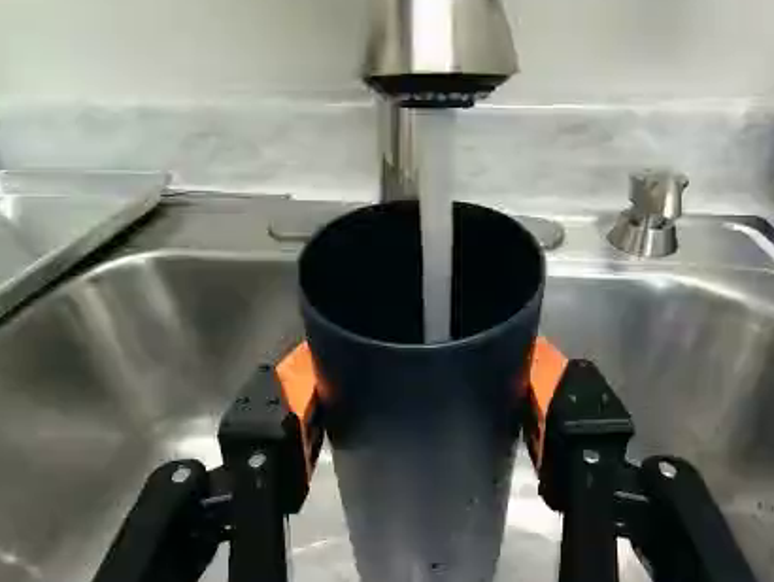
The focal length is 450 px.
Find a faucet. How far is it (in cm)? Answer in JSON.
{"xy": [642, 231], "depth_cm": 36.6}
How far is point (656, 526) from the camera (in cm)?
11.2
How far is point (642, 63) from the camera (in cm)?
40.8
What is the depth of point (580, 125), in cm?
41.7
